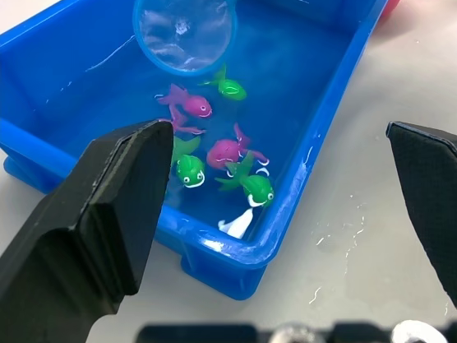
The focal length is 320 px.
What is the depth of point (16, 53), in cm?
18.8
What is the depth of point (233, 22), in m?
0.23
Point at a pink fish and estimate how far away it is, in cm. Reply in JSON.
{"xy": [196, 105], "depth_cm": 23.8}
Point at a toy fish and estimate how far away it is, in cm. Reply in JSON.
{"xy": [189, 165], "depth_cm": 20.4}
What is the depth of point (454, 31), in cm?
44.3
